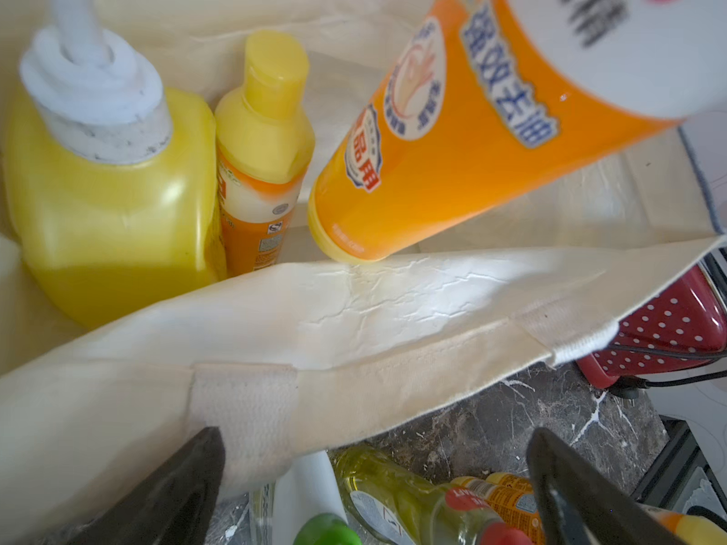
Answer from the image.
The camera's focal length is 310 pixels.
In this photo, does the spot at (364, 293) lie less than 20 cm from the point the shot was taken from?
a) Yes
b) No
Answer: a) Yes
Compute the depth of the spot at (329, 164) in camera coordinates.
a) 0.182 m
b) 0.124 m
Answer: b) 0.124 m
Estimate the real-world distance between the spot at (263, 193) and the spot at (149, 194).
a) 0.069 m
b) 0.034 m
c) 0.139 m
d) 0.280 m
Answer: a) 0.069 m
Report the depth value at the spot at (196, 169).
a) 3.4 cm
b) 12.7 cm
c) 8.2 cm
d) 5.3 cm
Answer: b) 12.7 cm
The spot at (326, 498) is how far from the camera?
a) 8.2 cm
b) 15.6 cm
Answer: b) 15.6 cm
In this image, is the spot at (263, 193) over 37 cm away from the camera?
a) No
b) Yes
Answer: a) No
